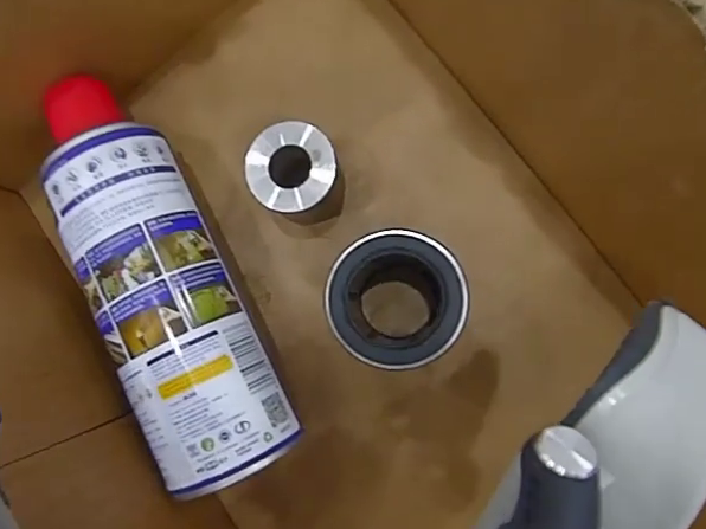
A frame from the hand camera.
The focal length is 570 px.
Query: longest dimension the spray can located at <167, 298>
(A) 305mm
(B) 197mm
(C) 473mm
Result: (B) 197mm
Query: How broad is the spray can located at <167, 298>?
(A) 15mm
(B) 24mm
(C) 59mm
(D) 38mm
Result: (C) 59mm
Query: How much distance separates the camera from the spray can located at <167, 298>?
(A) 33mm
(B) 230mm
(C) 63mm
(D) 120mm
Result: (B) 230mm
